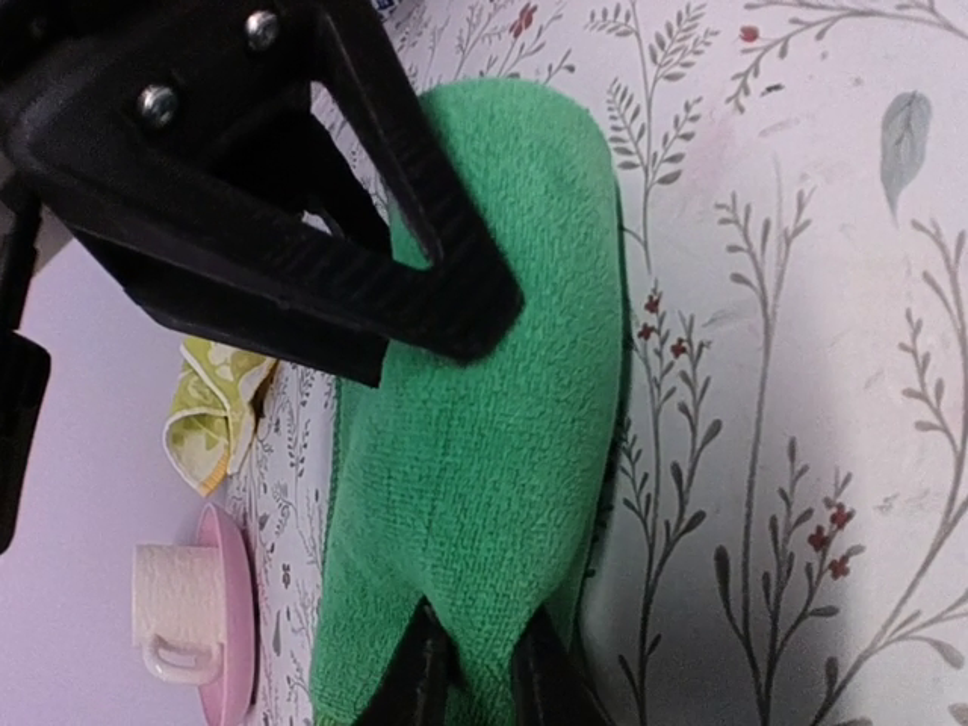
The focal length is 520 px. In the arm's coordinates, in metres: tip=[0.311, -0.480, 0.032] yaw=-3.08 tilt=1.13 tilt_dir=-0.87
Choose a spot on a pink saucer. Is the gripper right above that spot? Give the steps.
Pink saucer: pixel (227, 696)
Where the gripper would land: (481, 616)
Offset right in the picture: about -0.280 m
Offset up in the picture: about -0.102 m
Picture right, in the arm's axes = (cos(yaw), sin(yaw)) = (cos(-3.08), sin(-3.08)) = (-0.998, -0.062)
Picture up, in the arm's axes = (-sin(yaw), cos(yaw)) = (0.062, -0.998)
Move = offset right * picture right + offset up * picture up = -0.280 * (-0.998, -0.062) + (-0.102) * (0.062, -0.998) = (0.273, 0.119) m
Goal = tip + move = (0.311, -0.480) + (0.273, 0.119) = (0.584, -0.361) m
Distance to move = sqrt(0.273^2 + 0.119^2) = 0.298 m
Lined up (within 0.02 m)? 0.298 >= 0.02, so no
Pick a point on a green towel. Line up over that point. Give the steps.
Green towel: pixel (469, 472)
Where the gripper would land: (481, 616)
Offset right in the picture: about 0.020 m, ignoring height (the point only appears left of the landing spot because of the viewpoint)
Offset up in the picture: about 0.026 m
Picture right, in the arm's axes = (cos(yaw), sin(yaw)) = (cos(-3.08), sin(-3.08)) = (-0.998, -0.062)
Picture up, in the arm's axes = (-sin(yaw), cos(yaw)) = (0.062, -0.998)
Move = offset right * picture right + offset up * picture up = 0.020 * (-0.998, -0.062) + 0.026 * (0.062, -0.998) = (-0.018, -0.027) m
Goal = tip + move = (0.311, -0.480) + (-0.018, -0.027) = (0.293, -0.507) m
Distance to move = sqrt((-0.018)^2 + (-0.027)^2) = 0.032 m
Lined up before moving (within 0.02 m)? 0.032 >= 0.02, so no
